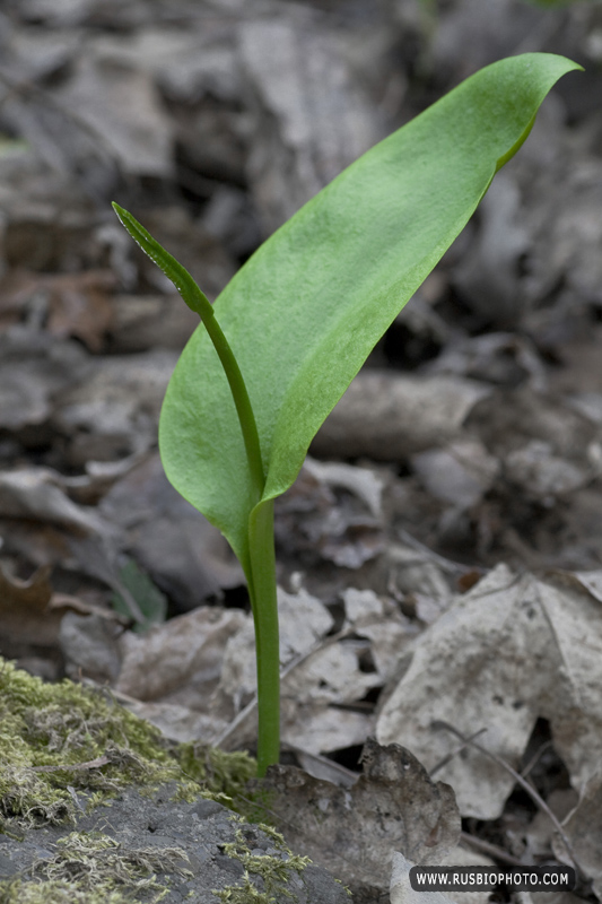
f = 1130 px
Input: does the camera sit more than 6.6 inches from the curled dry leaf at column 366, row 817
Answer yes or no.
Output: Yes
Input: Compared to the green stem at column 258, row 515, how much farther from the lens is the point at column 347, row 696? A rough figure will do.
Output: About 2 inches
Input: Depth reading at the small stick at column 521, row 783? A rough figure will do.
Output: About 10 inches
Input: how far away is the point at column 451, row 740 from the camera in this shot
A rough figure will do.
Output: About 10 inches
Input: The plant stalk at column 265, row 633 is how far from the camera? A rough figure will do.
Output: About 9 inches
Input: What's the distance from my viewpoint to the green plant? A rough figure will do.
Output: About 9 inches
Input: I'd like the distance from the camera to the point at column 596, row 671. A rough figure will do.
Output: About 10 inches
